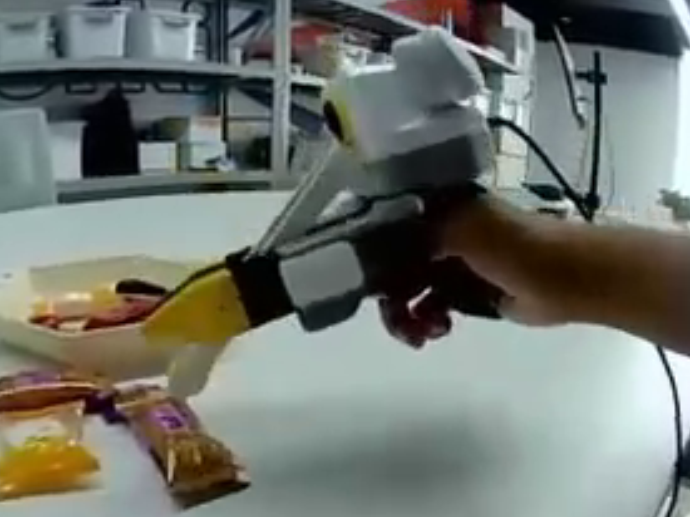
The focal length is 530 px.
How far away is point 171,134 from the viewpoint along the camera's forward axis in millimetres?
2684

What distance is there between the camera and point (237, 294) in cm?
22.4

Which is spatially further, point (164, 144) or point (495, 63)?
point (495, 63)

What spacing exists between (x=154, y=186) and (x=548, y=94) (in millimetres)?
4308

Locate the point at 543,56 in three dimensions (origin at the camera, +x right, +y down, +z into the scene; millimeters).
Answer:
(2224, -2216, 5162)

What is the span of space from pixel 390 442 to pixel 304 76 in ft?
9.14

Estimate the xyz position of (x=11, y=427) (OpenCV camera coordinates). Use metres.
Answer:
(-0.168, 0.082, 0.220)

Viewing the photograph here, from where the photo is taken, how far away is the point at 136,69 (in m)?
2.19

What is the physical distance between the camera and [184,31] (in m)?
2.31

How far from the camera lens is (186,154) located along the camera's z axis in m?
2.67

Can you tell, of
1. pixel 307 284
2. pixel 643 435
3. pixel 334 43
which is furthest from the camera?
pixel 334 43

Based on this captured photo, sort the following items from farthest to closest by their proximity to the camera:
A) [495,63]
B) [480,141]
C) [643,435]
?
[495,63] > [643,435] > [480,141]

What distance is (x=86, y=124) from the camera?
7.762 feet

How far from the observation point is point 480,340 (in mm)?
476

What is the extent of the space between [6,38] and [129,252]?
1.80 meters

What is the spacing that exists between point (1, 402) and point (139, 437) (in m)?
0.09

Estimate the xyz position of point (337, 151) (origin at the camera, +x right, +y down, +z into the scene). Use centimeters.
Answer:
(-0.2, -5.2, 25.9)

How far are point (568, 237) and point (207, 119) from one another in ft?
8.88

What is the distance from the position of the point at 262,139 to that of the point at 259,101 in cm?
26.1

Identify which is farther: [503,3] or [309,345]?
[503,3]

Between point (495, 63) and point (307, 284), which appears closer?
point (307, 284)

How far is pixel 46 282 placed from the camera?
17.19 inches

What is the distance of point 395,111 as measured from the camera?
9.41 inches
